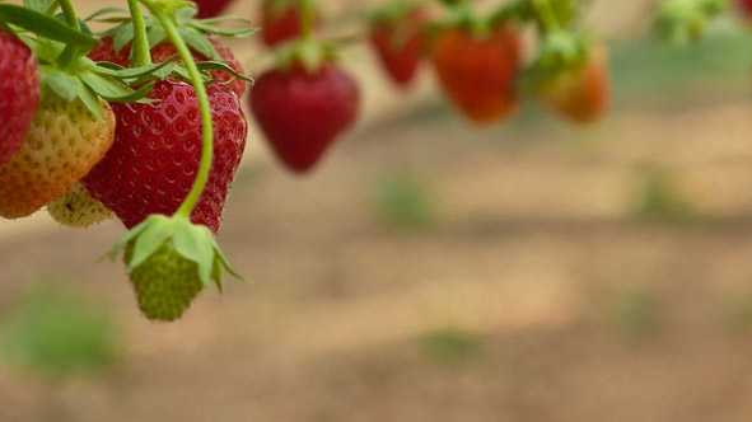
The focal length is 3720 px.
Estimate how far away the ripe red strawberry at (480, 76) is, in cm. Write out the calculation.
Edge pixels: (474, 34), (474, 123)
Physical size: about 2.5 cm
Apparent size = 123 - 34 = 89 px
Distance = focal length * physical size / apparent size = 3720 * 2.5 / 89 = 104.5 cm
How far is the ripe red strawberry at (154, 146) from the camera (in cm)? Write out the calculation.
Edge pixels: (82, 180), (234, 179)
Physical size: about 2.8 cm
Apparent size = sqrt((234 - 82)^2 + (180 - 179)^2) = 152 px
Distance = focal length * physical size / apparent size = 3720 * 2.8 / 152 = 68.5 cm
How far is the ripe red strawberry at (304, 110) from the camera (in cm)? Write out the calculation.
Edge pixels: (298, 62), (298, 174)
Physical size: about 2.7 cm
Apparent size = 174 - 62 = 112 px
Distance = focal length * physical size / apparent size = 3720 * 2.7 / 112 = 89.7 cm
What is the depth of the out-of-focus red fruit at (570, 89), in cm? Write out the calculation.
Edge pixels: (542, 103), (606, 50)
Physical size: about 2.6 cm
Apparent size = sqrt((606 - 542)^2 + (103 - 50)^2) = 83 px
Distance = focal length * physical size / apparent size = 3720 * 2.6 / 83 = 116.5 cm
